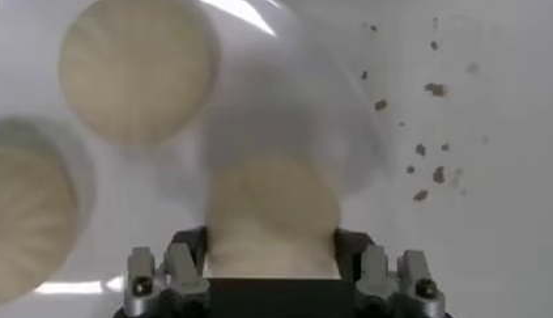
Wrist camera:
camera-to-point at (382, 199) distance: 26.7 cm
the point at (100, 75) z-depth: 21.7 cm
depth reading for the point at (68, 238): 22.1 cm
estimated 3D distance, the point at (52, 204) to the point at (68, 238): 2.0 cm
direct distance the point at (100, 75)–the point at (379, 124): 16.1 cm
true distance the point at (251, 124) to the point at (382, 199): 9.2 cm
